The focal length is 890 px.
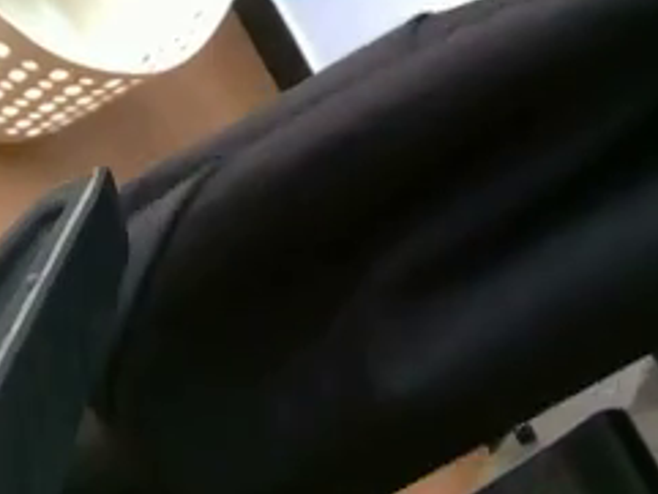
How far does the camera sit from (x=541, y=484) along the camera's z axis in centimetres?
42.5

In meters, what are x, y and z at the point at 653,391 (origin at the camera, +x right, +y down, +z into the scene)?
(0.174, 0.077, 0.462)

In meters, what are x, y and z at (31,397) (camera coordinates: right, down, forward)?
(-0.043, 0.022, 0.134)

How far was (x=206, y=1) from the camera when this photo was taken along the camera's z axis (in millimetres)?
1219

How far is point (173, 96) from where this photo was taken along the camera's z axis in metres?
1.50

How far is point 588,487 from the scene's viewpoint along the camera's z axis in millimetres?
440

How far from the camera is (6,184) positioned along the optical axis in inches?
49.32

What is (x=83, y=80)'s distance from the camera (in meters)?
1.06

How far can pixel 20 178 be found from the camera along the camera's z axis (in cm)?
127.2

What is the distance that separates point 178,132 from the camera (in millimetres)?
1485

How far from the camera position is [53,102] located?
3.662 feet
